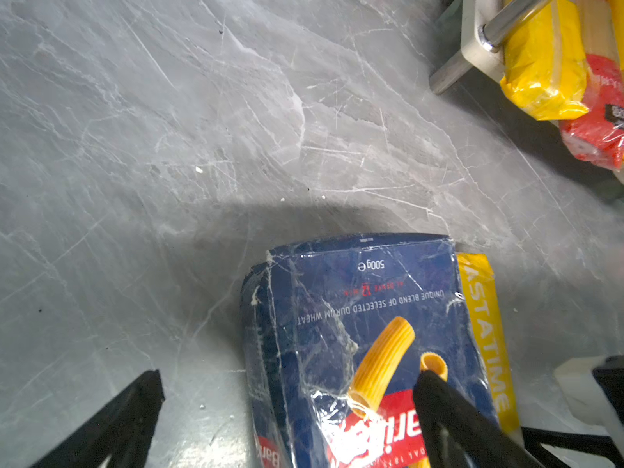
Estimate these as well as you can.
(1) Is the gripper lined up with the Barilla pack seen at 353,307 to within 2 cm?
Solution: no
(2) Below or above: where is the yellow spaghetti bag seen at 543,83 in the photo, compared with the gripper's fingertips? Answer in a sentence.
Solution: In the photo, the yellow spaghetti bag seen at 543,83 is above the gripper's fingertips.
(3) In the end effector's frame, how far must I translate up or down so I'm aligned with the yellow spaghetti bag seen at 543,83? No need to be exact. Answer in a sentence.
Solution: The TCP, moving up or down in the gripper frame to center on the yellow spaghetti bag seen at 543,83, needs to go 10 cm up.
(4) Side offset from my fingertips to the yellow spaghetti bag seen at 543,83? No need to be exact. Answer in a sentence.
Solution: The left-right offset of the yellow spaghetti bag seen at 543,83 with respect to the end effector is 22 cm to the right.
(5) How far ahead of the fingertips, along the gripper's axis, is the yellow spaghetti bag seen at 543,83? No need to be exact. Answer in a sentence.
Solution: Along the gripper's pointing direction, the yellow spaghetti bag seen at 543,83 lies ahead of the fingertips by 20 cm.
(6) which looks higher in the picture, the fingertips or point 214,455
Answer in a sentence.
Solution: The fingertips are higher in the picture.
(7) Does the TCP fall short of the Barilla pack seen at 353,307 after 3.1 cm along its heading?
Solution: yes
